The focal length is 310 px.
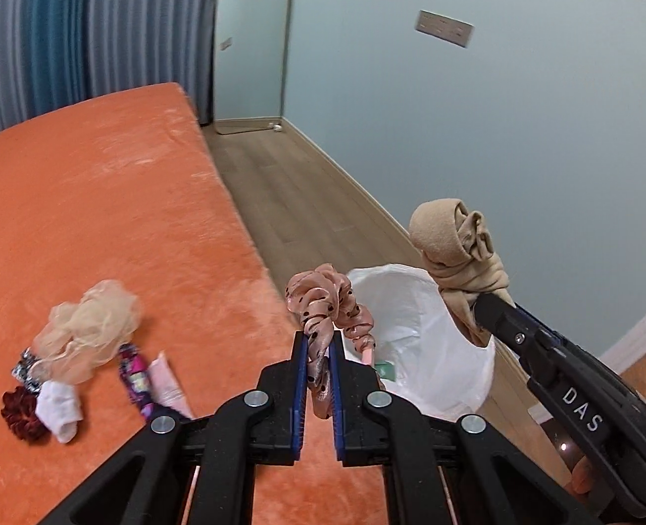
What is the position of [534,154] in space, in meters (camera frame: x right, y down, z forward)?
(0.638, -0.324, 0.714)

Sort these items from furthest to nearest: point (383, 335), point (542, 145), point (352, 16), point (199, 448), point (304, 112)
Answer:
point (304, 112), point (352, 16), point (542, 145), point (383, 335), point (199, 448)

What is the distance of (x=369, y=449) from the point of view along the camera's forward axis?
65mm

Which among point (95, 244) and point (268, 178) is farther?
point (268, 178)

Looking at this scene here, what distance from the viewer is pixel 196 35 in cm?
133.5

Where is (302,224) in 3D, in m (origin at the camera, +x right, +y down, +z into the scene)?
(-0.091, -0.169, 1.336)

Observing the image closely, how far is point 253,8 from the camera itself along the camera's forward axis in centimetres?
140.1

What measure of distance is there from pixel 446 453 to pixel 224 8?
2136 millimetres

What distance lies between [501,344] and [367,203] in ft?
2.928

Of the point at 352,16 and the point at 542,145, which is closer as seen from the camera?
the point at 542,145

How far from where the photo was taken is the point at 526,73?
2.057 feet

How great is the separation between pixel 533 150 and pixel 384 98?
69.8cm

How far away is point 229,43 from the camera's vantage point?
1506mm

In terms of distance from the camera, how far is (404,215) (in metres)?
1.296

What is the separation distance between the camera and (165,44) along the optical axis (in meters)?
1.279

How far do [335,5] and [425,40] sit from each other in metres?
0.682

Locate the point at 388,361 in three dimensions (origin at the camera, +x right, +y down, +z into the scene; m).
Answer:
(0.136, 0.206, 0.602)

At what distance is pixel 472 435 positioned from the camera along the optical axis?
63 mm

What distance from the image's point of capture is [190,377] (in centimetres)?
32.2

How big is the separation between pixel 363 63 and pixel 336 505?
153.5cm

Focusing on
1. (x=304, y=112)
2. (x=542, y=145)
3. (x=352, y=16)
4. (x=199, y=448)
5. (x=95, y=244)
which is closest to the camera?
(x=199, y=448)

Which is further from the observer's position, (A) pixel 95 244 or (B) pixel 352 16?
(B) pixel 352 16

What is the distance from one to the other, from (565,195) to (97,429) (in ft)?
3.694
